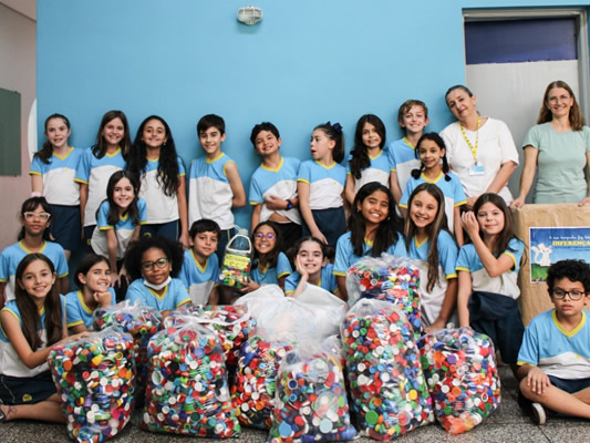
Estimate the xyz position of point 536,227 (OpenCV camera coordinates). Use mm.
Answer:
(1339, 34, 3156)

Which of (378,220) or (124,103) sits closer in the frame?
(378,220)

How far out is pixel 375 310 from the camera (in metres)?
2.35

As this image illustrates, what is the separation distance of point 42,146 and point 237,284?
1.81 metres

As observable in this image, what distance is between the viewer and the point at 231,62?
395 cm

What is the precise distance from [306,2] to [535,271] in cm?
232

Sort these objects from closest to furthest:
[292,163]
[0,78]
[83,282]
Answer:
[83,282], [292,163], [0,78]

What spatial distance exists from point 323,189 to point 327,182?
0.18 feet

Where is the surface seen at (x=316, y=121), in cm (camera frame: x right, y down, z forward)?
(15, -69, 394)

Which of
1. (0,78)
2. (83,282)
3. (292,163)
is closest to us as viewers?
(83,282)

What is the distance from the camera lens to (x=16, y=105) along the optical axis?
738cm

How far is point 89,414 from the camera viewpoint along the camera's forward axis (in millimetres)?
2252

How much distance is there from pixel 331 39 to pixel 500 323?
7.26ft

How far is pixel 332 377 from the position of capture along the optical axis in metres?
2.19

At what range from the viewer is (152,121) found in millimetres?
3750

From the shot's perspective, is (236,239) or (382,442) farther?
(236,239)

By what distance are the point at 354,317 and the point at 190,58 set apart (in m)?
2.42

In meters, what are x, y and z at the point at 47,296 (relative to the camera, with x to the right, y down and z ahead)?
(-1.14, 0.34, 2.65)

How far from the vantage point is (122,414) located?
91.4 inches

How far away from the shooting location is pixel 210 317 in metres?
2.48

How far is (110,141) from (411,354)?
96.5 inches

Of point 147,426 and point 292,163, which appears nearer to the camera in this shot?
point 147,426

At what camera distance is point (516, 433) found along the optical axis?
224 centimetres
